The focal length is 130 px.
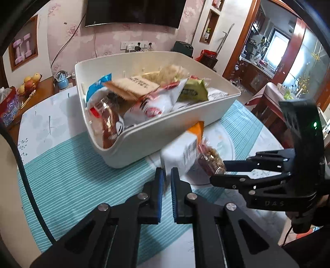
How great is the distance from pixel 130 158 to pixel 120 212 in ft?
0.328

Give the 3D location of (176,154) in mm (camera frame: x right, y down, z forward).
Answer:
(12, 15, 126)

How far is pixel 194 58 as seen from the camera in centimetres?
164.8

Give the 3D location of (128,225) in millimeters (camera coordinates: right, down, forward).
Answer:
(-19, 45, 54)

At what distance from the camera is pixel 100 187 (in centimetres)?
15.1

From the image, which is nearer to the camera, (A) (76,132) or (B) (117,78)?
(A) (76,132)

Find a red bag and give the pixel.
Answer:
(8, 109)

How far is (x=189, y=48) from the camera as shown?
1238 mm

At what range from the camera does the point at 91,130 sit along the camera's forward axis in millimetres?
113

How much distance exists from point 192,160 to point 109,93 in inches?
6.91

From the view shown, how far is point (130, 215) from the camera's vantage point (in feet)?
0.203

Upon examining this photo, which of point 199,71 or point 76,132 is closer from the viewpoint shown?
point 76,132

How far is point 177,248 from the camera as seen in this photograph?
4.71 inches

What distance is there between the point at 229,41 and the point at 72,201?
2297 millimetres

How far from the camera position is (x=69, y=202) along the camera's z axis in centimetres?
12.3

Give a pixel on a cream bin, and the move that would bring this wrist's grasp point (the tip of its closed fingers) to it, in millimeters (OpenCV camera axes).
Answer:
(165, 131), offset (1, -44, 24)

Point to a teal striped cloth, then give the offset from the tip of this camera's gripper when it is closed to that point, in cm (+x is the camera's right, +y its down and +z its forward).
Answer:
[72, 175], offset (-13.7, 1.9, 1.7)

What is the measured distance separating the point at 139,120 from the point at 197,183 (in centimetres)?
12.4

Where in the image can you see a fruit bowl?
[28,84]

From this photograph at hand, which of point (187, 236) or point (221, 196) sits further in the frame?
point (221, 196)

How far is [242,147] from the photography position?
0.834 ft
